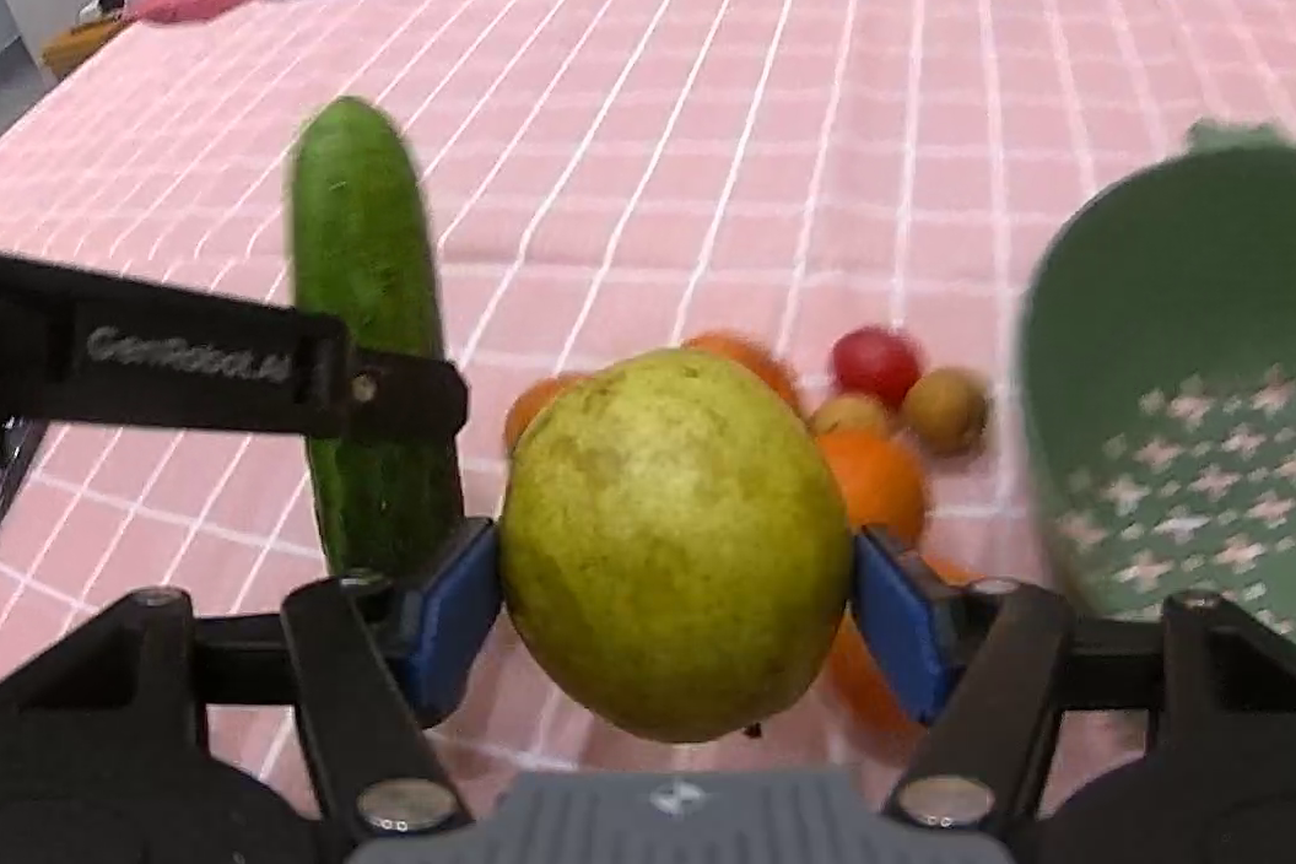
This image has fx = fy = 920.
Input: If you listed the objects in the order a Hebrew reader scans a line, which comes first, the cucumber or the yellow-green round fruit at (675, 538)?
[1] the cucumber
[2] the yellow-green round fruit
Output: 2
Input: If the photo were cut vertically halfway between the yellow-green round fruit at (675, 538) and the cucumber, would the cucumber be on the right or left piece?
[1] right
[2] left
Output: 2
